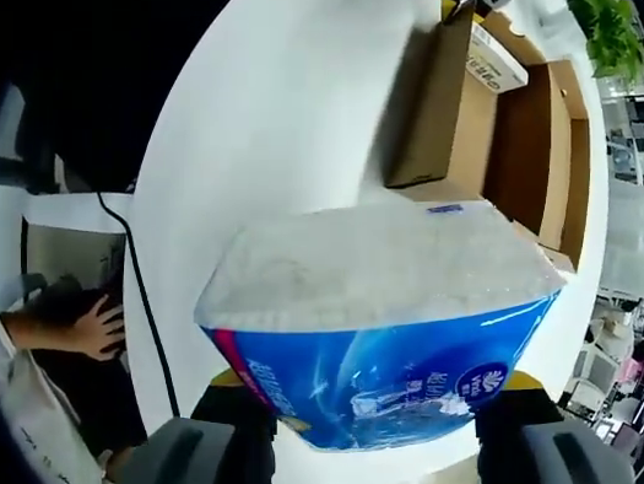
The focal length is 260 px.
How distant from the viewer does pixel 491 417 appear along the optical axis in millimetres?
58

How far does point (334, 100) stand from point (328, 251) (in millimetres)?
217

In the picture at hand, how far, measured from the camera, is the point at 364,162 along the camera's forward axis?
9.59 inches

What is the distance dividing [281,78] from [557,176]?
35.9 centimetres

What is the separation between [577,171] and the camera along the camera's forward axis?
0.259 meters

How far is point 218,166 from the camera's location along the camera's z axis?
0.688 ft

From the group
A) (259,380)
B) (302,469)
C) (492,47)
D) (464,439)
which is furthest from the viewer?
(464,439)

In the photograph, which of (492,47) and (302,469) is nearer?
(492,47)

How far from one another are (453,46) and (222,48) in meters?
0.237

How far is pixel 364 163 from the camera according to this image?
0.244 metres

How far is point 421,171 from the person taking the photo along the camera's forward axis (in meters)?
0.197

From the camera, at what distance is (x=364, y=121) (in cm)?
23.9

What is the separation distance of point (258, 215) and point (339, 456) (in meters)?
0.330

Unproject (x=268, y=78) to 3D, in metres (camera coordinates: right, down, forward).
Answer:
(-0.058, -0.156, 0.210)

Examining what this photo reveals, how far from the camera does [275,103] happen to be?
21.5 cm

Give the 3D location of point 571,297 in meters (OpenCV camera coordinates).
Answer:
(0.616, 0.138, 0.414)

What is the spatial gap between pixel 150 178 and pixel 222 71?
11.9 centimetres

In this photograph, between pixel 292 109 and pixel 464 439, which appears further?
pixel 464 439

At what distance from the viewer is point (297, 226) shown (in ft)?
0.255

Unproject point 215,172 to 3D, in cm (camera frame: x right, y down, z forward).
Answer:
(-9.5, -6.0, 20.9)

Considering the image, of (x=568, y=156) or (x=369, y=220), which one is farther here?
(x=568, y=156)

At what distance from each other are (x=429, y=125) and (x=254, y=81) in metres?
0.169

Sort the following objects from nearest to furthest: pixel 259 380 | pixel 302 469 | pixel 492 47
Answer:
pixel 259 380, pixel 492 47, pixel 302 469
